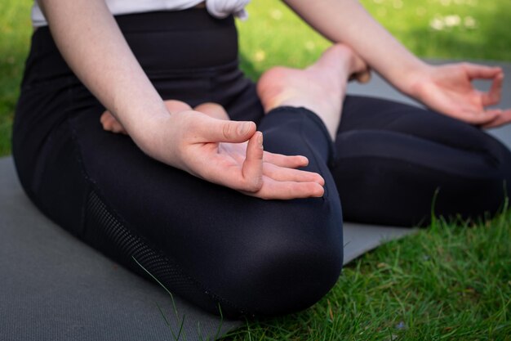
wondering how long the waistband of leggings seen at (154,44) is
Measure in centimetres. Just the number. -> 27
For this image, determine the depth of the waistband of leggings seen at (154,44). Measure in centimetres. Just the number. -> 139
